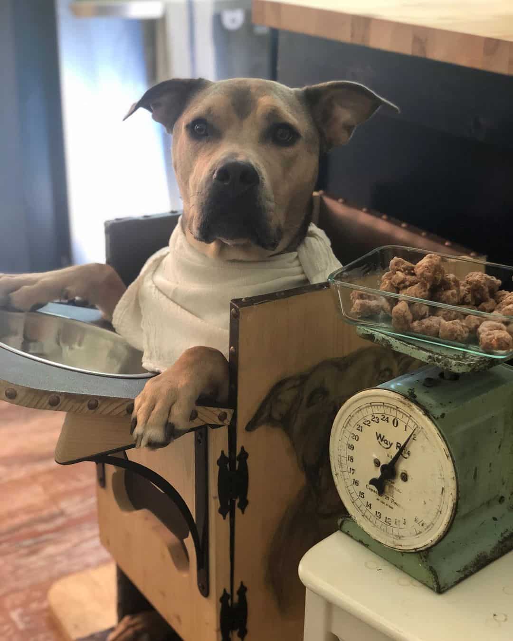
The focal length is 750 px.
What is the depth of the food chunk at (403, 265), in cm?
89.6
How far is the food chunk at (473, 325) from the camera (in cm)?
81.2
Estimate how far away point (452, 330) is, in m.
0.808
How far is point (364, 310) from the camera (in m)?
0.876
